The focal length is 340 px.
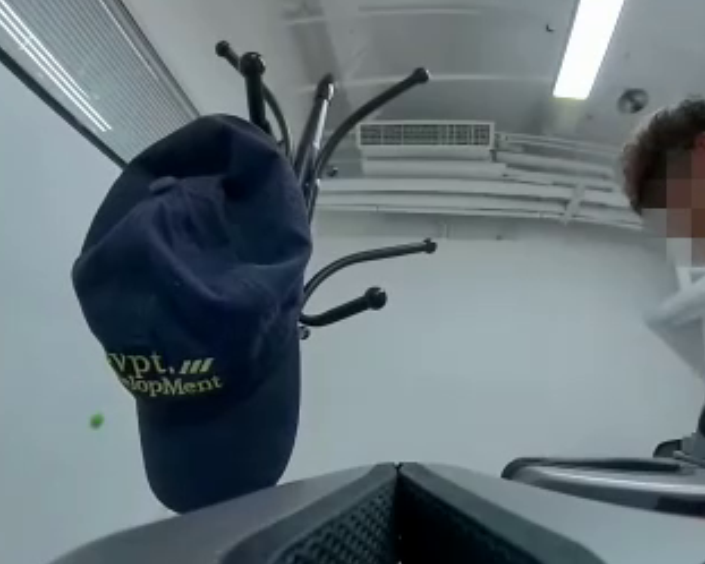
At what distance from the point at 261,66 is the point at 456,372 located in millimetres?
2320

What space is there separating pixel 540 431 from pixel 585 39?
7.564 feet

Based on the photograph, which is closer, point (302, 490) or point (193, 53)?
point (302, 490)

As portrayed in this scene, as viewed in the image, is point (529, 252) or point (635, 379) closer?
point (635, 379)

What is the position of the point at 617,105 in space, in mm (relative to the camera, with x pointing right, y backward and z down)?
(1537, -1547, -1090)

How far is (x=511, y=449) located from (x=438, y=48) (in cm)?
275.4

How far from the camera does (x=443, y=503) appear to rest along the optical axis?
0.08 metres

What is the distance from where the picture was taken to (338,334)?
8.515ft

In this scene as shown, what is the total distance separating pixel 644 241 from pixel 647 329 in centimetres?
81.5

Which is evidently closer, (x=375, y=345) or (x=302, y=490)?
(x=302, y=490)

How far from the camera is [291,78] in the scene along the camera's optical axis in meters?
2.27

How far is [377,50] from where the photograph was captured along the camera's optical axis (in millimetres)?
2117

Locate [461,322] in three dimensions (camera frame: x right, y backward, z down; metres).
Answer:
(0.796, -2.411, 0.301)

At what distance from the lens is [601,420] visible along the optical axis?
186.6cm

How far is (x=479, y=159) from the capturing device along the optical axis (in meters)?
2.23

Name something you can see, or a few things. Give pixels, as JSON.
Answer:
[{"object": "cap", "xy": [198, 313]}]

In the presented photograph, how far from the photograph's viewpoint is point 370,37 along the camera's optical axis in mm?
2031

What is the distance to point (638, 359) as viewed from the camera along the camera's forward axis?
1.96m
